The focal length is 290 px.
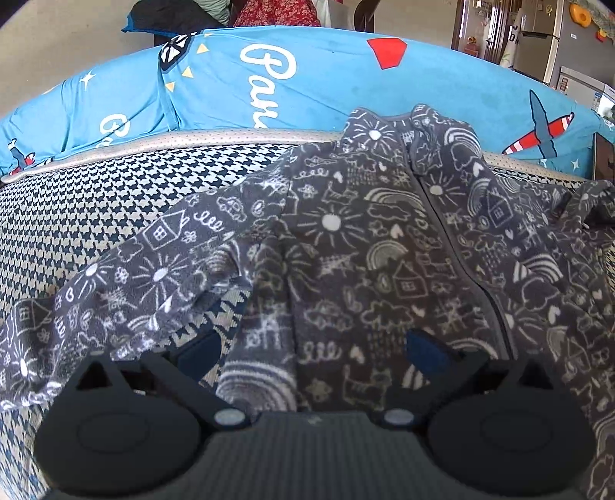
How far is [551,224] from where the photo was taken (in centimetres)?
25.5

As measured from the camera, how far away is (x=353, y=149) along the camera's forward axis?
0.309 m

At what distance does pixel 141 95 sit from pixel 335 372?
491mm

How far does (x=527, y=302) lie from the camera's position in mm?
195

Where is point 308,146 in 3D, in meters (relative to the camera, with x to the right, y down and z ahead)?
(-0.007, -0.128, 0.291)

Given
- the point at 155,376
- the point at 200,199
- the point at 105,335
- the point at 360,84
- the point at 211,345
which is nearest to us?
the point at 155,376

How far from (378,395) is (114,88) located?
1.877 feet

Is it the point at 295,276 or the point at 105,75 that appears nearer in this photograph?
the point at 295,276

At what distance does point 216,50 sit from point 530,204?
18.71 inches

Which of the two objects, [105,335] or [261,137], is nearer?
[105,335]

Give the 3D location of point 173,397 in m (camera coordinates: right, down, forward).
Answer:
(-0.039, 0.036, 0.066)

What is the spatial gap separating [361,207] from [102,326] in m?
0.248

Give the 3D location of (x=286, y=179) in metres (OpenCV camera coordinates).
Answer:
(-0.027, -0.081, 0.263)

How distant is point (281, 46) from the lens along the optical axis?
1.050 feet

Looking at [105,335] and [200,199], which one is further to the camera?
[200,199]

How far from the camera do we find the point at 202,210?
0.828ft

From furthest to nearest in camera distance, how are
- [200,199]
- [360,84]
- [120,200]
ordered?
[360,84] > [120,200] > [200,199]

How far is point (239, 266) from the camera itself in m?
0.206

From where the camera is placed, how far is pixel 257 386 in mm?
142

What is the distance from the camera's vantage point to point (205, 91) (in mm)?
351

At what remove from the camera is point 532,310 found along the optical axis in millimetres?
188

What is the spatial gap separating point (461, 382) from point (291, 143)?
37.0 centimetres

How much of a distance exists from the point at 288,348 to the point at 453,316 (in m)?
0.122
